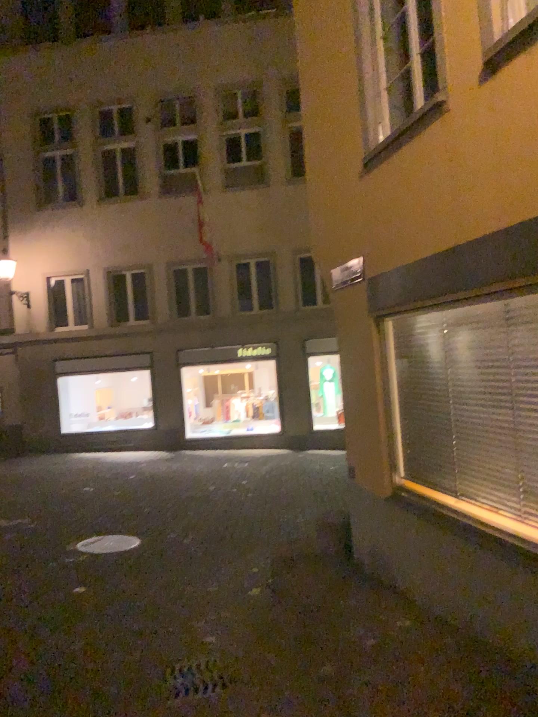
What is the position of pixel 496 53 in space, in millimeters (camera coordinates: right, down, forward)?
(1187, -1548, 3096)

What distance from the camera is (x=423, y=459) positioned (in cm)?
462

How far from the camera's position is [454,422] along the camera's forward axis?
13.6ft

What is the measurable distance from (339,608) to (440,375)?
6.23 feet

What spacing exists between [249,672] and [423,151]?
3.47m

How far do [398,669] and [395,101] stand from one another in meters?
3.89

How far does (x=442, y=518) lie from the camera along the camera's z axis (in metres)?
4.16

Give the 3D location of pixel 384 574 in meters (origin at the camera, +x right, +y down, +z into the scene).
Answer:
(0.93, 1.79, 4.75)

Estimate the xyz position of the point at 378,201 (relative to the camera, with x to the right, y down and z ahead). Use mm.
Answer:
(845, -1140, 4551)

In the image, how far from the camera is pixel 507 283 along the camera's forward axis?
10.4ft

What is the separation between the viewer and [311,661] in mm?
3697

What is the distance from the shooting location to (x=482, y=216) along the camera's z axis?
3.34 m

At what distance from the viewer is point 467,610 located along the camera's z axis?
370cm

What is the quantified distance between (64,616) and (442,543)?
297 centimetres

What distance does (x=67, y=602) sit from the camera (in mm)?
4965

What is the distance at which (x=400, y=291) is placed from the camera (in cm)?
436

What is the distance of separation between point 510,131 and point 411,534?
9.11 feet
